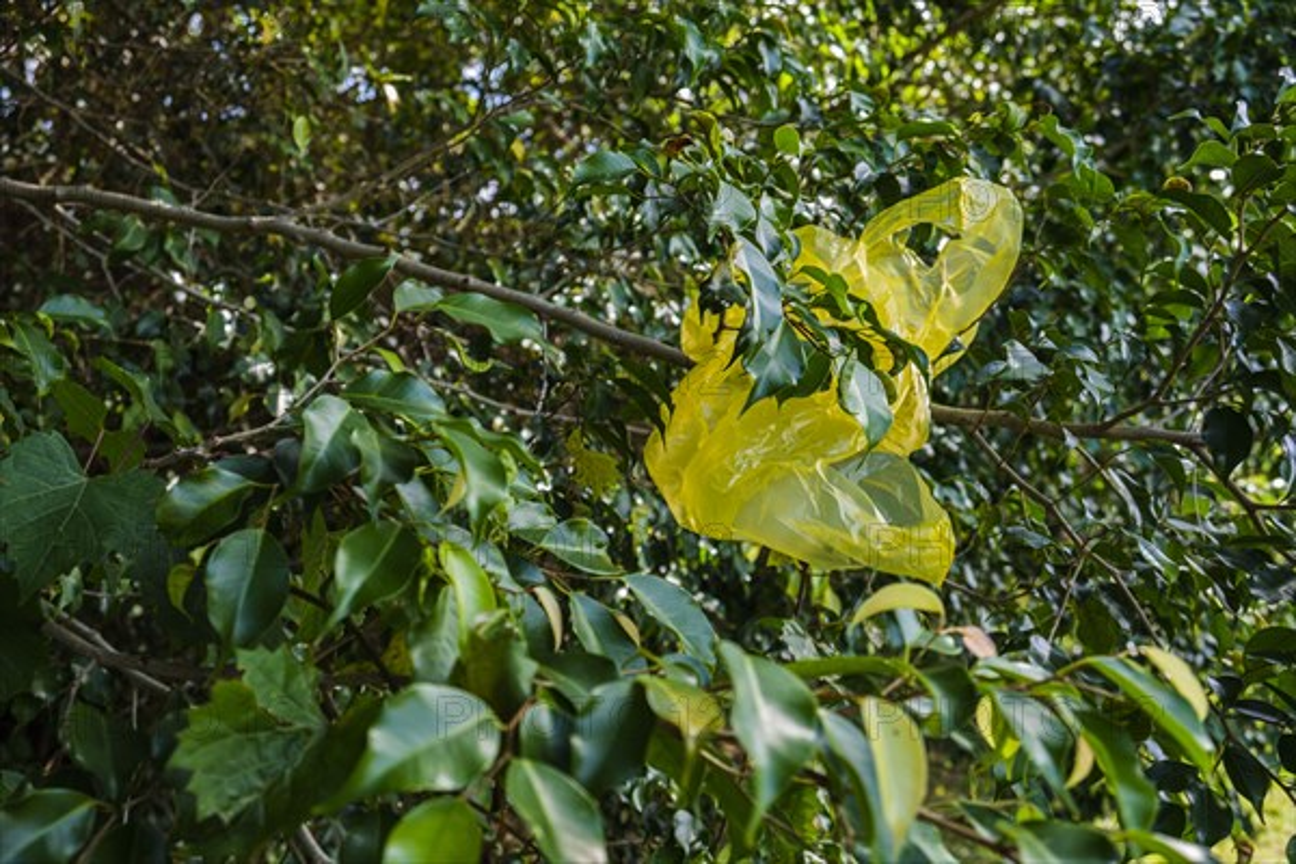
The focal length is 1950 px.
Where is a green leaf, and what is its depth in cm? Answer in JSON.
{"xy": [770, 724], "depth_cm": 95.7}
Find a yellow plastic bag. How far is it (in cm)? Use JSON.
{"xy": [817, 439], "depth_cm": 134.9}
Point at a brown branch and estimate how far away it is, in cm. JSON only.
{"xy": [117, 657], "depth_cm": 130.1}
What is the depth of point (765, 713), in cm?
96.1
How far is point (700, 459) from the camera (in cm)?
136.4
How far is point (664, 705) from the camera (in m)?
1.01
